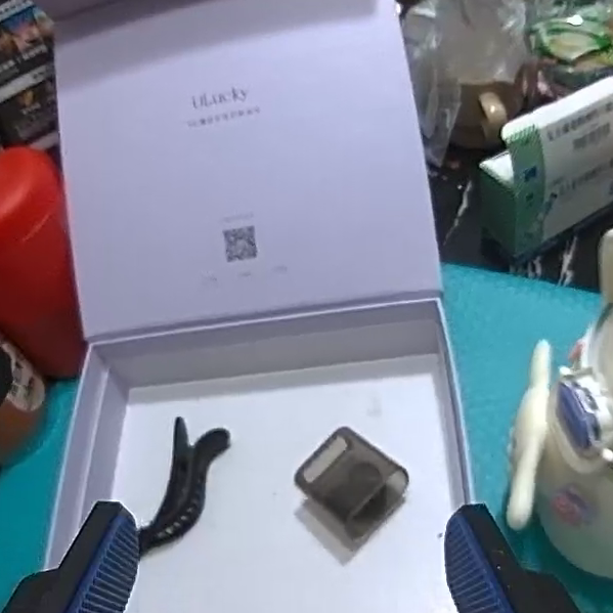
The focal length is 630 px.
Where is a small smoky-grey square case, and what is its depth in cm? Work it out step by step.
Position in the image: (353, 480)
Edge pixels: (322, 512), (383, 453)
Size in the image = √((383 - 322)² + (512 - 453)²) = 85 px
True size ≈ 4.4 cm
Depth = focal length · true size / size in the image = 630 · 4.4 / 85 = 32.6 cm
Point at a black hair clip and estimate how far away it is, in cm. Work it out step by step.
Position in the image: (187, 483)
Edge pixels: (165, 547), (202, 434)
Size in the image = √((202 - 165)² + (547 - 434)²) = 119 px
True size ≈ 7.1 cm
Depth = focal length · true size / size in the image = 630 · 7.1 / 119 = 37.6 cm
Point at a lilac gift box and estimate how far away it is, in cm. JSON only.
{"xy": [462, 455], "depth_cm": 30.6}
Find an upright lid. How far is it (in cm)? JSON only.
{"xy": [237, 139], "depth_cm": 35.2}
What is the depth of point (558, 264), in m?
0.419
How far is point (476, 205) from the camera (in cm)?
46.7
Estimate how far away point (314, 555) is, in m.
0.334
